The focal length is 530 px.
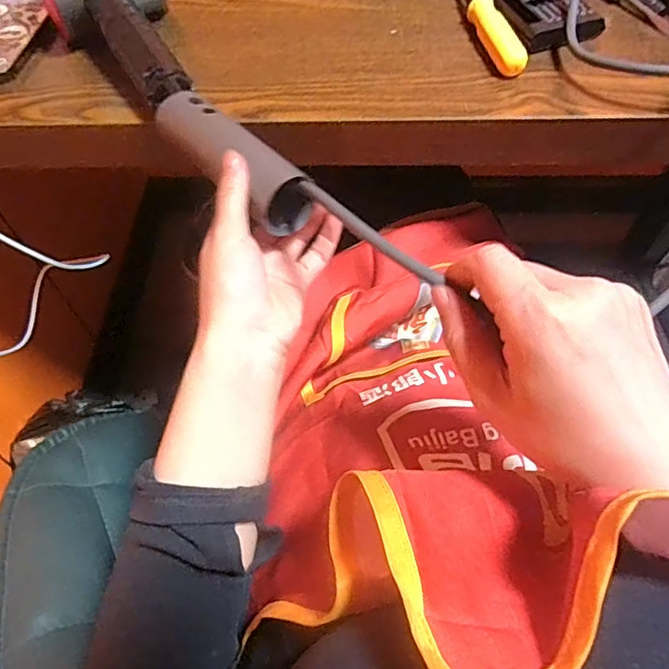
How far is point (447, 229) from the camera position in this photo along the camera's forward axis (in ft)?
1.65

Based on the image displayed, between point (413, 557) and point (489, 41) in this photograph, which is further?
point (489, 41)

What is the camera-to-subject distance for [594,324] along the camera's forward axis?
0.19 m

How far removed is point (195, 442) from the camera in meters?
0.27

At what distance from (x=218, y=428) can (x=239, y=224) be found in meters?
0.11

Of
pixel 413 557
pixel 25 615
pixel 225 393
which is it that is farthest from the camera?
pixel 25 615

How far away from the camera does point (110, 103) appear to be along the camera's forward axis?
1.316ft

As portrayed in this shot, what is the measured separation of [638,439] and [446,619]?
0.307 ft

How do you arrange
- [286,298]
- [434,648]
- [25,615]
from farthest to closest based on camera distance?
1. [25,615]
2. [286,298]
3. [434,648]

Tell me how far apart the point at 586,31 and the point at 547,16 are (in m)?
0.03

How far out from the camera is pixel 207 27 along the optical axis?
45.8cm

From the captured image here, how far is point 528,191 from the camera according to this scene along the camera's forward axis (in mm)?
1180

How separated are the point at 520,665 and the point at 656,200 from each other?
1.05 meters

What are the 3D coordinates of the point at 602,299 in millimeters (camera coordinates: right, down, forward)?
(95, -12, 192)

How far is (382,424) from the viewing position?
0.33 m

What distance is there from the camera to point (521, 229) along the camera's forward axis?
124.2cm

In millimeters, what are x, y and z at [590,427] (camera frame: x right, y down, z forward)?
(93, 34, 196)

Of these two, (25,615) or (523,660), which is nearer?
(523,660)

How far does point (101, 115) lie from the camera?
394mm

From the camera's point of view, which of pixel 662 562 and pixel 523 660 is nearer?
pixel 523 660

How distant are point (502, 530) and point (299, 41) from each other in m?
0.39

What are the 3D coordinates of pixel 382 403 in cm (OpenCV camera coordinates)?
(3.1, 4.6, 34.8)

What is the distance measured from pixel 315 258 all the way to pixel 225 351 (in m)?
0.10
